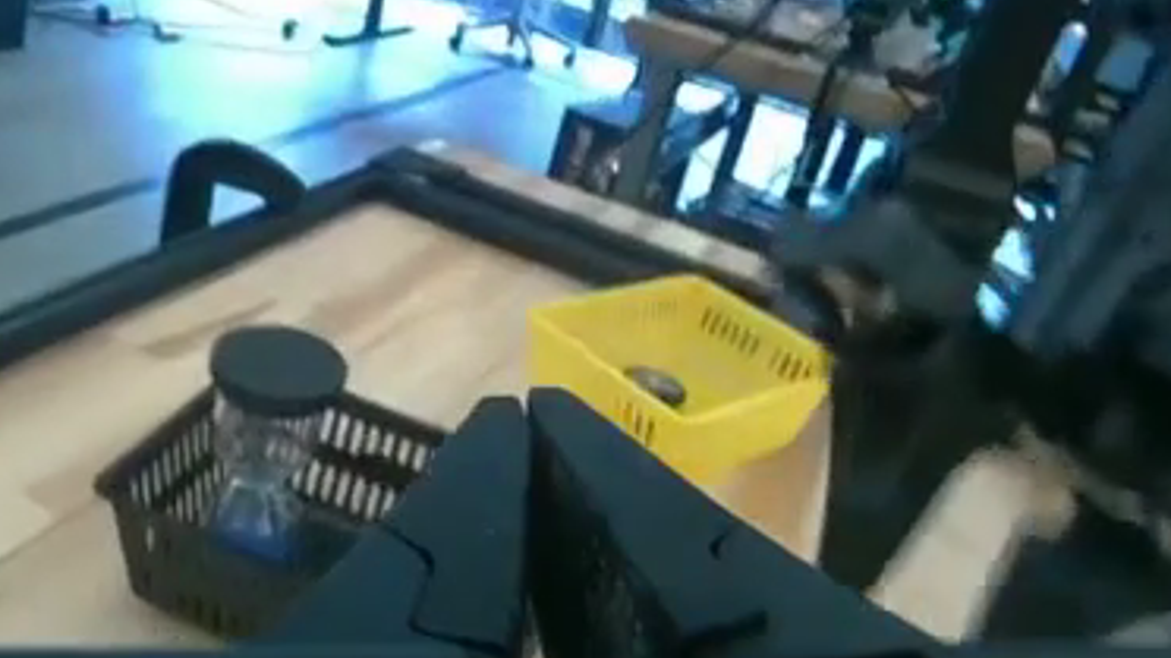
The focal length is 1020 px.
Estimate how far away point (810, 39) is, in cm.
203.1
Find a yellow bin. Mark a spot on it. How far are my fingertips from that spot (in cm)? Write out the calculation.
Where the fingertips would meet: pixel (532, 433), depth ≈ 11.0 cm
Yellow bin: pixel (672, 325), depth ≈ 61.7 cm
Forward = object depth - fingertip depth = 61.7 - 11.0 = 50.7 cm
Right of the fingertips ≈ 13.1 cm
Down from the fingertips ≈ 2.3 cm
Total distance = sqrt(forward^2 + right^2 + down^2) = sqrt(50.7^2 + 13.1^2 + 2.3^2) = 52.4 cm
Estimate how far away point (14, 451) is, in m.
0.430
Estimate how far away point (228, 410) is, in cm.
34.2
